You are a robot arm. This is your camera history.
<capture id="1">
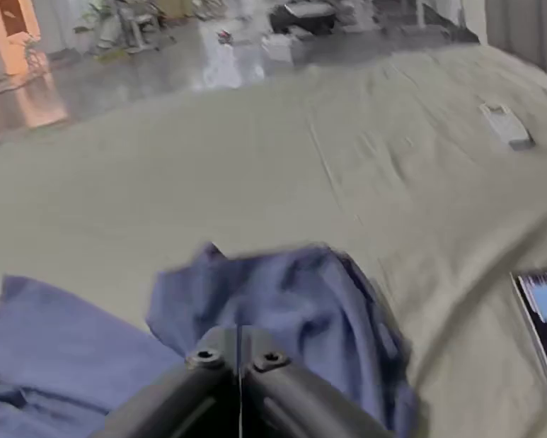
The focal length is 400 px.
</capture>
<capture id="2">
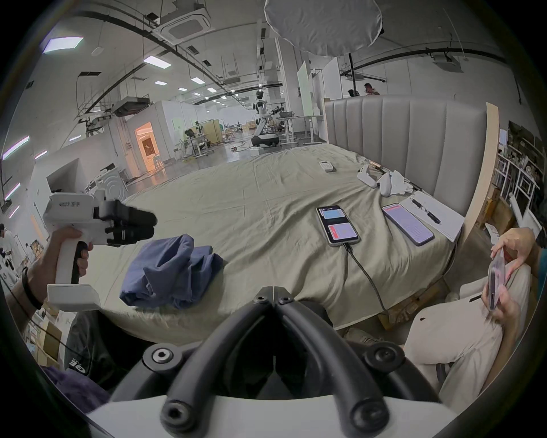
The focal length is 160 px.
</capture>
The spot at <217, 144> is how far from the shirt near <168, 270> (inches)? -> about 299 inches
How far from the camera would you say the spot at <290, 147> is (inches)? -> about 144 inches
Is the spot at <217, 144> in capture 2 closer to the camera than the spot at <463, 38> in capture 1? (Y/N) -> N
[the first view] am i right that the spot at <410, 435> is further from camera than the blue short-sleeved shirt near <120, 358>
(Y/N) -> N
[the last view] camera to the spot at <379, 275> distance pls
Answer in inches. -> about 10 inches
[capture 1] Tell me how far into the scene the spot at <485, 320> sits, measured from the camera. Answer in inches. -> about 14 inches
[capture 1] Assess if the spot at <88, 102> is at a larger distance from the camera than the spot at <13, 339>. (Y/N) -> Y
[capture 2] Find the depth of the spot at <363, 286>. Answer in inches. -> about 10 inches
